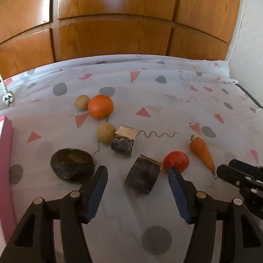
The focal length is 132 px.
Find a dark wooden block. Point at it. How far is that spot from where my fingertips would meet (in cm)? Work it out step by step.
Where the fingertips would meet: pixel (137, 167), depth ≈ 13.1 cm
Dark wooden block: pixel (143, 175), depth ≈ 11.4 cm
Ahead = object depth - fingertip depth = 11.4 - 13.1 = -1.7 cm
Right of the fingertips ≈ 0.5 cm
Down from the fingertips ≈ 0.3 cm
Total distance = sqrt(ahead^2 + right^2 + down^2) = sqrt((-1.7)^2 + 0.5^2 + 0.3^2) = 1.8 cm
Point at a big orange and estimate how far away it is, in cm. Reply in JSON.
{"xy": [100, 106], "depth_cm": 17.8}
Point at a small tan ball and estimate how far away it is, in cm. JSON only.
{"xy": [82, 102], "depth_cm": 20.0}
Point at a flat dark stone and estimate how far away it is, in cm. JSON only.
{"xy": [72, 166], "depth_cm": 11.1}
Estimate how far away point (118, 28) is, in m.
0.30
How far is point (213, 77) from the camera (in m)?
0.36
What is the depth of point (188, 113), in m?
0.24
